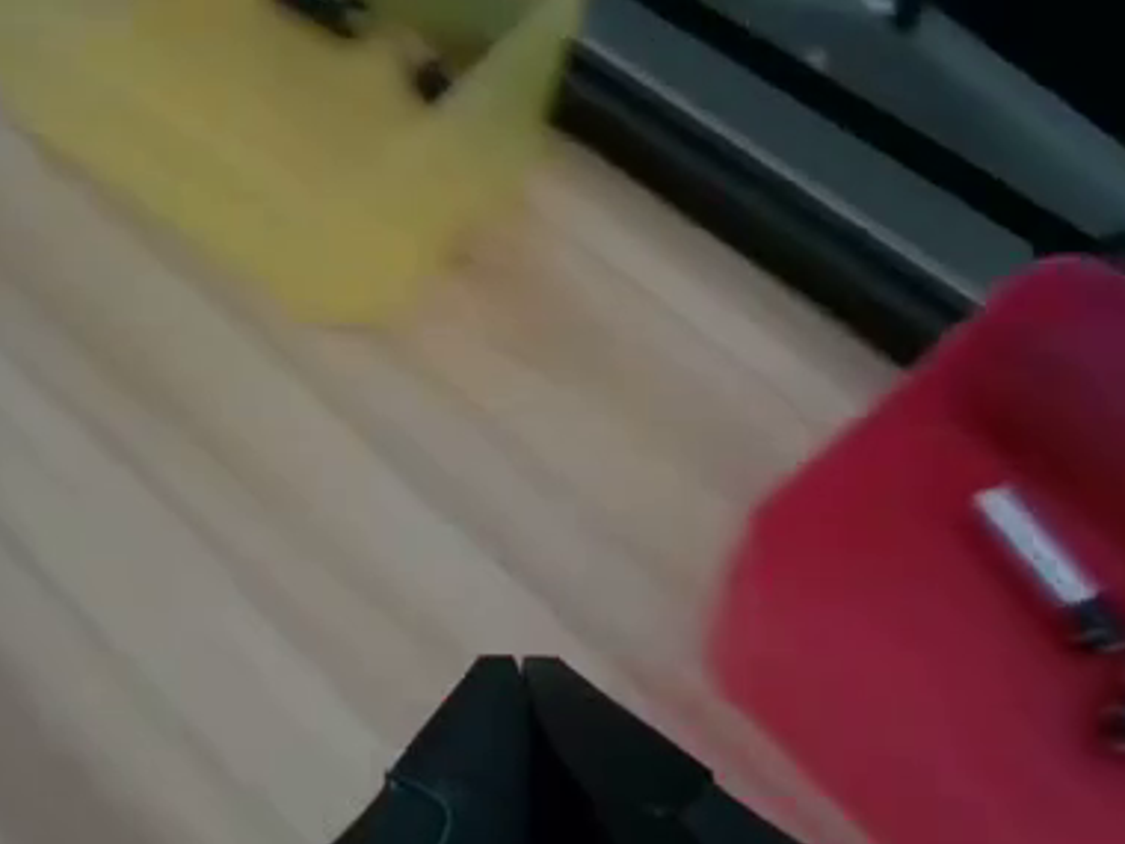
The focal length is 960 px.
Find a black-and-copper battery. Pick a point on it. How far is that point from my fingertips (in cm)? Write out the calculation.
Where the fingertips would meet: pixel (519, 694), depth: about 10.9 cm
Black-and-copper battery: pixel (1040, 555), depth: about 25.5 cm
Ahead = object depth - fingertip depth = 25.5 - 10.9 = 14.6 cm
Right of the fingertips: about 15.4 cm
Down from the fingertips: about -1.2 cm
Straight-line distance = sqrt(ahead^2 + right^2 + down^2) = sqrt(14.6^2 + 15.4^2 + (-1.2)^2) = 21.3 cm
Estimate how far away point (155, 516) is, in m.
0.27
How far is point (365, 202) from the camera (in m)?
0.25
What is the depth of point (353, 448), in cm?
28.2
